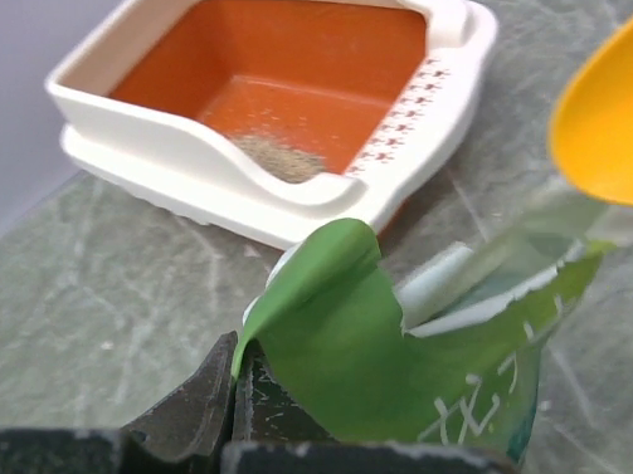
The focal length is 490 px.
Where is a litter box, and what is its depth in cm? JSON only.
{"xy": [358, 77], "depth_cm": 54.7}
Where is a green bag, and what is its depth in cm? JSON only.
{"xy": [431, 357], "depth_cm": 19.6}
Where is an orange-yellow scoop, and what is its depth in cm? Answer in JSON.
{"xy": [609, 121], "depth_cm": 13.2}
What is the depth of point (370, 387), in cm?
17.6
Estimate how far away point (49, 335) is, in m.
0.547
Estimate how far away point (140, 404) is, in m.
0.464
